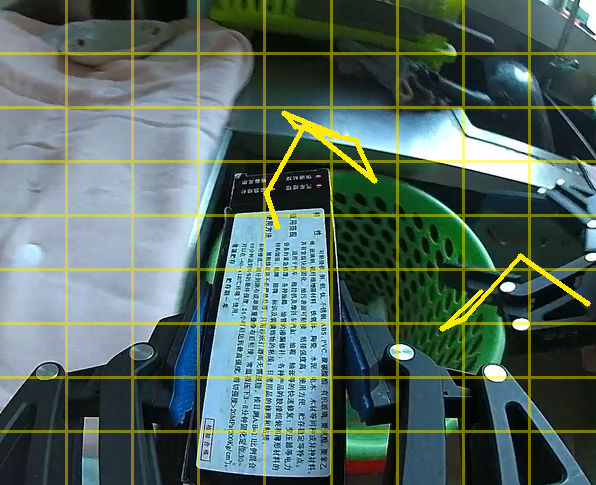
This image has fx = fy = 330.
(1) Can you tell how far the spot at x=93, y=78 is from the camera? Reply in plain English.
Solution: About 314 mm.
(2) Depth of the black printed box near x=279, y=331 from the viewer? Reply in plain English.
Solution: The camera is 95 mm from the black printed box near x=279, y=331.
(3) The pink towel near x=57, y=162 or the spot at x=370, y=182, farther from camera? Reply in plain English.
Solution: The spot at x=370, y=182 is the more distant one.
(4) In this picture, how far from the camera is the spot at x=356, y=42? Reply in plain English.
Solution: It's 393 mm away.
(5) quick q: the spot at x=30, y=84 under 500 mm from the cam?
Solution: Yes.
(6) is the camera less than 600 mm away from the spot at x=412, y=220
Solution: Yes.
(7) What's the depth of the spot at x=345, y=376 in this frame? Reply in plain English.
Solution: Close to 86 mm.
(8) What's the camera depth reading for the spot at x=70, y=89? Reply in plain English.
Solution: About 284 mm.
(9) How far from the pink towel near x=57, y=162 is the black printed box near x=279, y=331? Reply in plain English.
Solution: Around 264 mm.
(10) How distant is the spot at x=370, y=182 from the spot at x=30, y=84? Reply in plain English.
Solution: It comes to 428 mm.
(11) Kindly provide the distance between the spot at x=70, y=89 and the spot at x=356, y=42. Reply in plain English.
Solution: I'd say 385 mm.
